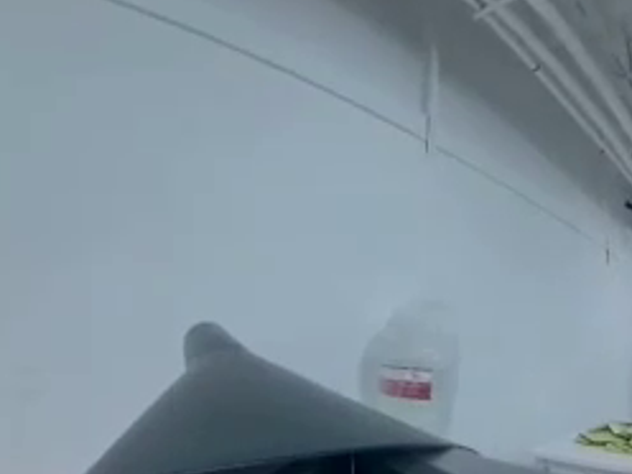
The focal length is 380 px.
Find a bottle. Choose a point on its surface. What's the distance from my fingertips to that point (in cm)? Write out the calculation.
Where the fingertips would meet: at (368, 418), depth ~ 11.0 cm
Bottle: at (406, 358), depth ~ 122.0 cm
Forward = object depth - fingertip depth = 122.0 - 11.0 = 111.0 cm
Right of the fingertips ~ 20.4 cm
Down from the fingertips ~ 32.9 cm
Straight-line distance = sqrt(forward**2 + right**2 + down**2) = sqrt(111.0**2 + 20.4**2 + 32.9**2) = 117.6 cm
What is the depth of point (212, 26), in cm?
119.9
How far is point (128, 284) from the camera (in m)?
0.941
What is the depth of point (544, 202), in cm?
238.5
